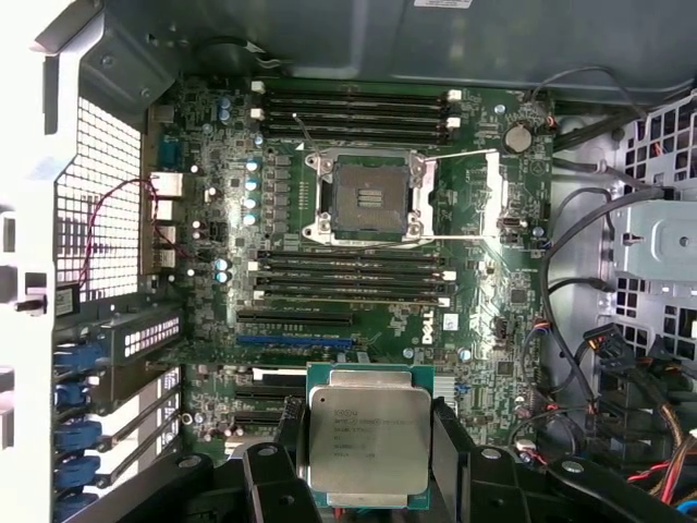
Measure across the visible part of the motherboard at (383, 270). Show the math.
Real span: about 29.2 cm
Endpoints: (163, 270), (536, 270)
Span in pixels = 536 - 163 = 373 px
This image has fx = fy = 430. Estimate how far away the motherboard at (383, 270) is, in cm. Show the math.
Distance = focal length * real span / span in pixels = 430 * 29.2 / 373 = 33.7 cm
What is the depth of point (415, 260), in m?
0.337
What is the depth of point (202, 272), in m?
0.340
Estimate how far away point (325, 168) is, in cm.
33.3
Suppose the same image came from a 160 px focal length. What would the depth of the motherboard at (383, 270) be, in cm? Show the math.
Distance = focal length * real span / span in pixels = 160 * 29.2 / 373 = 12.5 cm
